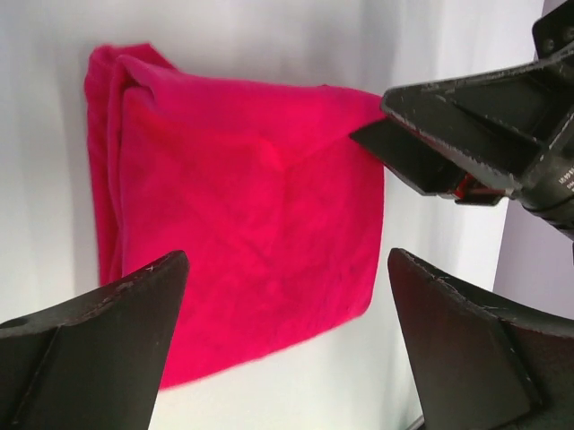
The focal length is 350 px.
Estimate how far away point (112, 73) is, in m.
0.169
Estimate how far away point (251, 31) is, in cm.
22.9
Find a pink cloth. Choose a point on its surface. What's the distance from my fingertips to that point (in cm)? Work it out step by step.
Where the fingertips would meet: at (285, 259), depth ≈ 14.9 cm
Pink cloth: at (244, 175), depth ≈ 21.6 cm
Ahead = object depth - fingertip depth = 21.6 - 14.9 = 6.7 cm
Right of the fingertips ≈ -2.6 cm
Down from the fingertips ≈ -4.4 cm
Distance = √(ahead² + right² + down²) = √(6.7² + (-2.6)² + (-4.4)²) = 8.4 cm
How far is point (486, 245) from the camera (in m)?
0.578
